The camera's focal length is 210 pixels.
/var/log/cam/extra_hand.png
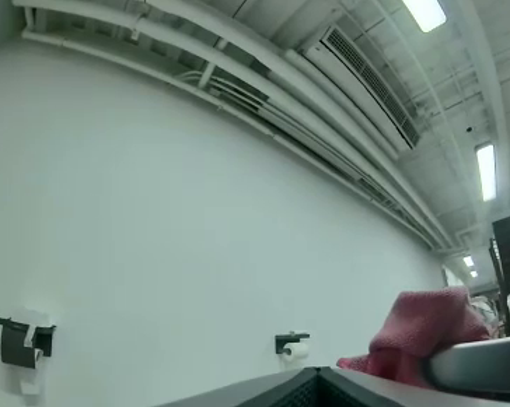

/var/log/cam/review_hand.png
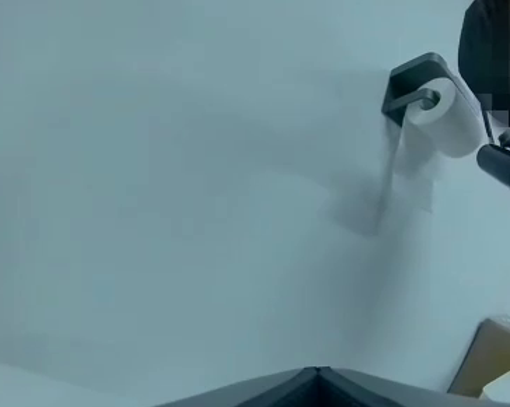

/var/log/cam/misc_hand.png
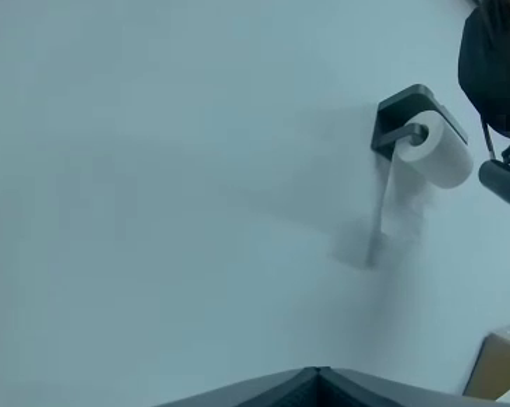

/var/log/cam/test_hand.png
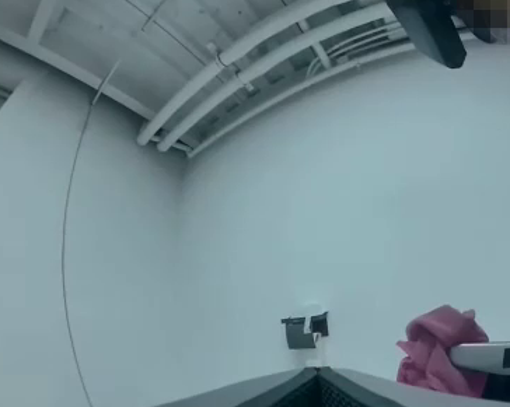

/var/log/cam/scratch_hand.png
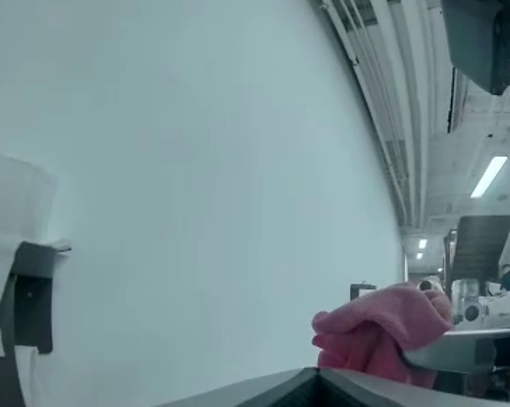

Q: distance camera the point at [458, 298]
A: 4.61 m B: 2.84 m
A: B
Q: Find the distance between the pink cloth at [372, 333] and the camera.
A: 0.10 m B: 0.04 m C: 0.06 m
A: A
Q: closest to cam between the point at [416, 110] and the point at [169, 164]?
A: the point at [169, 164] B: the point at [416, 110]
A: A
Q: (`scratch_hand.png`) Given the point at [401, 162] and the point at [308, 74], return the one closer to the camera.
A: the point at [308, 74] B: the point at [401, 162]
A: A
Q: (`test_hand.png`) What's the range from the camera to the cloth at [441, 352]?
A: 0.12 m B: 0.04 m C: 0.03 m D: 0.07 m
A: A
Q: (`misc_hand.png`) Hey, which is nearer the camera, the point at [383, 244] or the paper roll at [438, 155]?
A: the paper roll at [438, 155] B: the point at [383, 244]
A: A
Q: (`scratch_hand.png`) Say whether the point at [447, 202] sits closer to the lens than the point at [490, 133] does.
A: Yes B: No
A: B
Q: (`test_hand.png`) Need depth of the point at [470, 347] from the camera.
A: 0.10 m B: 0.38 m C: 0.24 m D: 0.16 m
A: A
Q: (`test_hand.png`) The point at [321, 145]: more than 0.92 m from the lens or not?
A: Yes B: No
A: A
